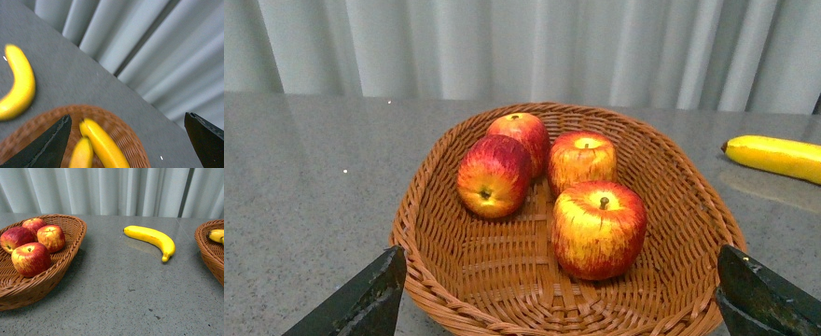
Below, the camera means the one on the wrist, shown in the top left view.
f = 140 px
fingertips to the loose banana at [19, 85] (cm) ... 24.8
